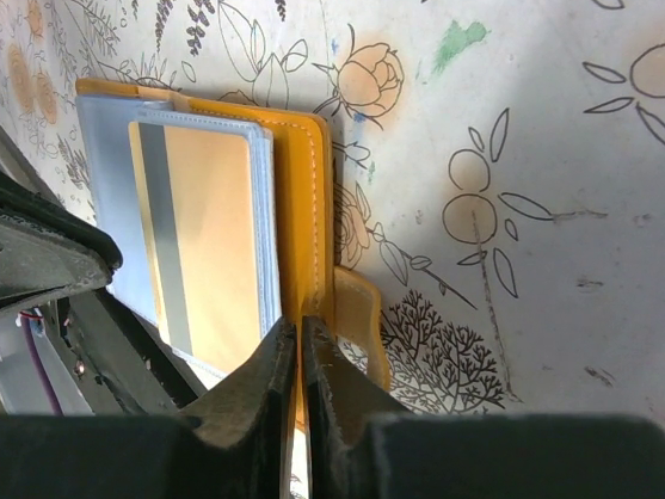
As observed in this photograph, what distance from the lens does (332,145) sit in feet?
0.434

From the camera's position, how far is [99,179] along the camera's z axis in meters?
0.210

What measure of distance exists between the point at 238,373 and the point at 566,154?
0.072 metres

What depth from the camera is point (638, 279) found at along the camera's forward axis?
9.1 cm

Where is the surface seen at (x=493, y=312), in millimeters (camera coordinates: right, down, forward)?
(34, 13, 112)

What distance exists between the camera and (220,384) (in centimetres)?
9.3

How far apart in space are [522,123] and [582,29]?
0.69 inches

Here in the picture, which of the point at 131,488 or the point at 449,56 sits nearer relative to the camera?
the point at 131,488

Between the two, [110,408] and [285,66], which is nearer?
[285,66]

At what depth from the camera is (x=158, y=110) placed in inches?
6.23

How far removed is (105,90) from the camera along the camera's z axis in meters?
0.199

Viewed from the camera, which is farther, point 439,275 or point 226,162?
point 226,162

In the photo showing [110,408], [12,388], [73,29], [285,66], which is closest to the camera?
[285,66]

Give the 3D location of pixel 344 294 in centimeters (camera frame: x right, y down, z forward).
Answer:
(0.3, 1.2, 14.1)

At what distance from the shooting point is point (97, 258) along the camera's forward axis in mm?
164

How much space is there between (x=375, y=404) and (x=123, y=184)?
14.9 cm

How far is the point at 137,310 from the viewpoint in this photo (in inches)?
8.75

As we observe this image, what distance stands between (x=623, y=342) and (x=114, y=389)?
296 mm

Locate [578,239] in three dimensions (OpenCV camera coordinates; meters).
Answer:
(0.044, -0.002, 0.096)

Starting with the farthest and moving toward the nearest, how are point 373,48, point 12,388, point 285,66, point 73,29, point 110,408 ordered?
point 12,388 > point 110,408 > point 73,29 > point 285,66 > point 373,48

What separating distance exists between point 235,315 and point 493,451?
0.135 m

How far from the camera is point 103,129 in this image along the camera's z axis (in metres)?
0.193

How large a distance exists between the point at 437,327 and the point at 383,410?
4.6cm
